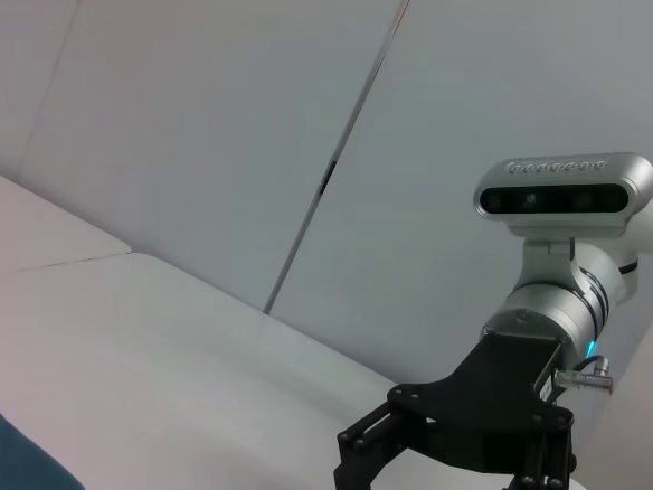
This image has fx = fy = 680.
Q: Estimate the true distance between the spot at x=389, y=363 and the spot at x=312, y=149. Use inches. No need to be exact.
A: 11
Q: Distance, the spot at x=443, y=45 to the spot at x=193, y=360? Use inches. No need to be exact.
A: 17
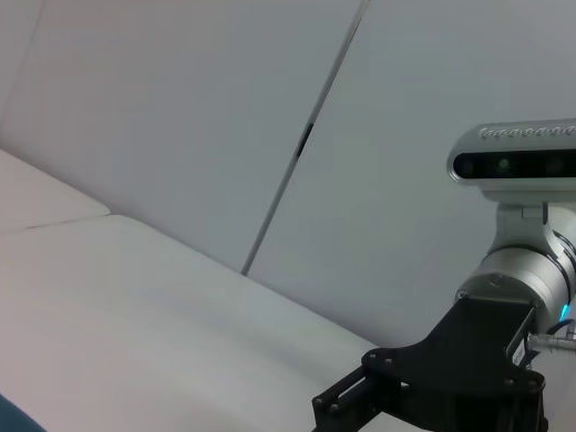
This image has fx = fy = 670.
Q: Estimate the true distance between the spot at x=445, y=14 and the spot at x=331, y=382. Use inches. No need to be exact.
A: 17
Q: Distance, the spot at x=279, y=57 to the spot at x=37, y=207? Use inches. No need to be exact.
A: 13
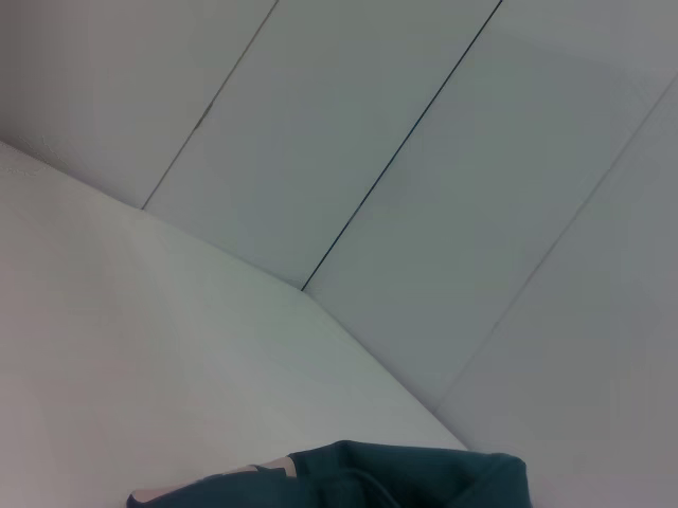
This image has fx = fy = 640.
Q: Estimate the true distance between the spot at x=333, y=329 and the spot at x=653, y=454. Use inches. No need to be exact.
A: 20
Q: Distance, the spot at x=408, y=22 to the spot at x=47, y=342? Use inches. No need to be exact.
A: 36
